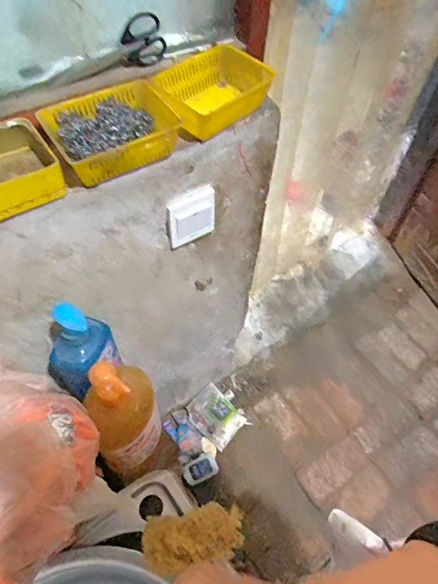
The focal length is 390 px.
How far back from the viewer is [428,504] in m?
1.122

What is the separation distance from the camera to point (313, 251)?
5.405ft

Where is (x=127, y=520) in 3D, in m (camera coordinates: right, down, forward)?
(-0.117, 0.292, 0.505)

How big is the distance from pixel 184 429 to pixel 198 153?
2.961 feet

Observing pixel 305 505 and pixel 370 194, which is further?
pixel 370 194

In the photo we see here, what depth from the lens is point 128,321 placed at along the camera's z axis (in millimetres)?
767

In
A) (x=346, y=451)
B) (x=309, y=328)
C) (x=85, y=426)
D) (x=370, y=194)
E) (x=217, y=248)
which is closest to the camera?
(x=85, y=426)

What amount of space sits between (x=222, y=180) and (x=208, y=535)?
0.511 m

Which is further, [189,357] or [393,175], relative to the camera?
[393,175]

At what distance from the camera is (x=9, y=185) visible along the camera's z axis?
45.1cm

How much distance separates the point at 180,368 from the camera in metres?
1.063

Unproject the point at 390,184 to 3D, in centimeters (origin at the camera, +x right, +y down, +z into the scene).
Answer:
(71.3, -44.6, 163.6)

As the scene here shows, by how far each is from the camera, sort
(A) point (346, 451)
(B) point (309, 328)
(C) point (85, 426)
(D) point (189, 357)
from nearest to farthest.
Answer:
(C) point (85, 426)
(D) point (189, 357)
(A) point (346, 451)
(B) point (309, 328)

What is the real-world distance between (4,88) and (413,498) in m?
1.352

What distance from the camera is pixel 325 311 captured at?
1573mm

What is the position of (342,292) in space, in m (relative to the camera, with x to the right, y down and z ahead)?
(0.507, 0.001, 1.613)

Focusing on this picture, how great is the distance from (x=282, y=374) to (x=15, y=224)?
107.5cm

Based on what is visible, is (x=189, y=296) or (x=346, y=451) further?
(x=346, y=451)

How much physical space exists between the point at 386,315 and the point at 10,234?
4.648 feet

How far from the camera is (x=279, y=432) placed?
1262mm

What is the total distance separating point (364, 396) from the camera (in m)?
1.347

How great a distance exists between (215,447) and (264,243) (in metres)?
0.755

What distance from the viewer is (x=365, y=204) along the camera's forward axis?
1791 mm
